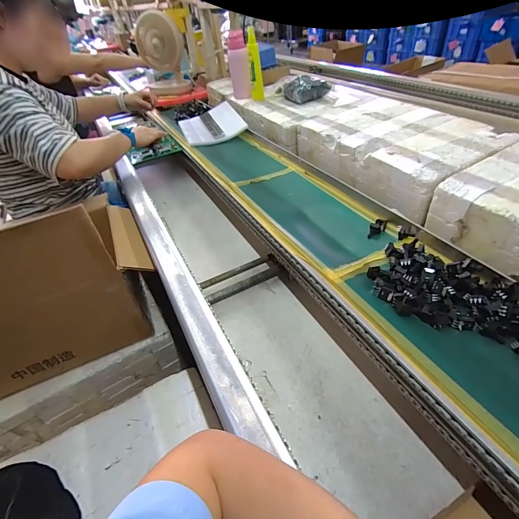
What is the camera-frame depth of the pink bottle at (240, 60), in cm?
113.8
